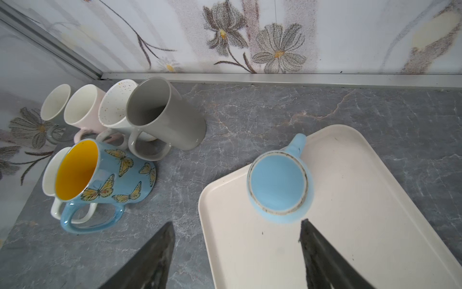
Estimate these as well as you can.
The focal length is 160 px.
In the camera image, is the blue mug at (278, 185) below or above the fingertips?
The blue mug at (278, 185) appears above the fingertips in the camera image.

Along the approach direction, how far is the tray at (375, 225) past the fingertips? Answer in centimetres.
7.8 centimetres along the approach axis.

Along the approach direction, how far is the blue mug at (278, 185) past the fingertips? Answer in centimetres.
6.1 centimetres along the approach axis.

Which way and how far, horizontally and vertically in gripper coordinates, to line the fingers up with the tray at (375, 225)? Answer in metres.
Go 0.176 metres right and 0.093 metres down.

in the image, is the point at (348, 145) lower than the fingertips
No.

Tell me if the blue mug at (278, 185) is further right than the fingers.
Yes.

